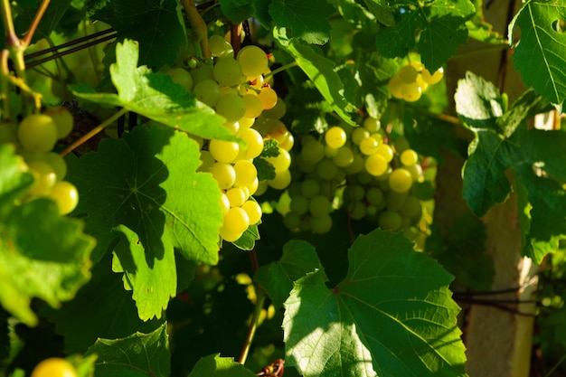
### Any idea how far the grape stem seen at (x=93, y=132) is from the grape leaf seen at (x=155, y=98), in centimeters? No need to be exact. Say it as you would aloud.
four centimetres

### depth of the grape bunch seen at (x=242, y=122) relative to the grape stem seen at (x=93, y=132), how much more
I need it in centimeters. No need to be exact. Say it as you would aloud.
nine centimetres

### Give the depth of the grape leaf seen at (x=155, y=98) relative to the camera. I need it in centimeters. No need to be exact. Say it as you would aloud.
fifty-five centimetres

### the depth at pixel (x=216, y=149), in centimeters? No need to be exact. Say it as you would aloud.
sixty-one centimetres

### Work out how far pixel (x=136, y=206) is from the camera's viewpoint. I need it in centimeters. No need to be exact. Say it as you would aloud.
sixty-two centimetres

### I want to know how far pixel (x=123, y=61) is from the grape bunch seen at (x=242, y=122). I need it in centimeters. No need to be exact. Say it as you would aloud.
twelve centimetres

### Identify whichever of pixel (x=261, y=4) and pixel (x=123, y=61) lies farther from the camera.
pixel (x=261, y=4)

